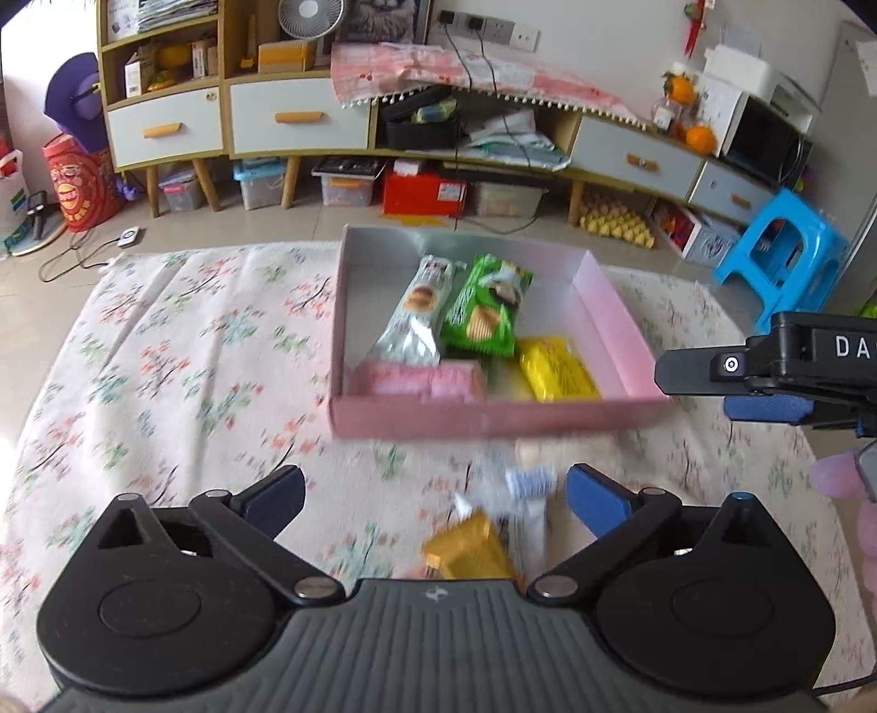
<question>Give me the depth of the floral cloth @ (187, 377). (in centimetres)</question>
<answer>27.1</answer>
<question>How far does the yellow packet @ (555, 374) sit from the green packet @ (479, 320) in centimetres?</question>
<answer>7.0</answer>
<question>Check whether the green packet @ (479, 320) measures more than 3 cm from side to side.</question>
<answer>Yes</answer>
<question>In this picture, how far from the camera is the yellow packet @ (555, 374) in centimetres?</question>
<answer>29.7</answer>
<question>distance camera the green packet @ (479, 320)
(in centimetres)</question>
<answer>29.9</answer>
<question>camera to the pink box distance pls
(in centimetres)</question>
<answer>40.2</answer>
